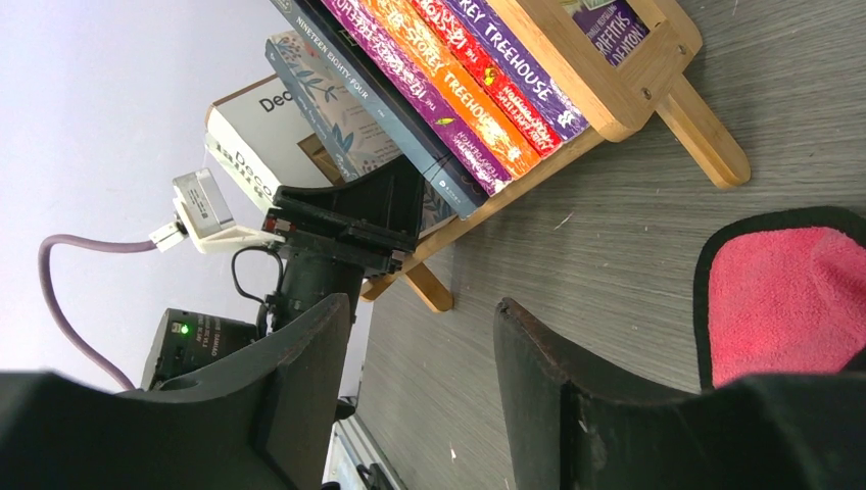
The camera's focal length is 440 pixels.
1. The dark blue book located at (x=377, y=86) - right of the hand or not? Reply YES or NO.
NO
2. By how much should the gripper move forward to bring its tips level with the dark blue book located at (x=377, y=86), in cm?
18.1cm
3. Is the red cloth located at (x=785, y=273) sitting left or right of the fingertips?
Right
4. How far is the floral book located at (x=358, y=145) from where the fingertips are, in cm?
22.8cm
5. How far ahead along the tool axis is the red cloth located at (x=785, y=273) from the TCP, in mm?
56mm
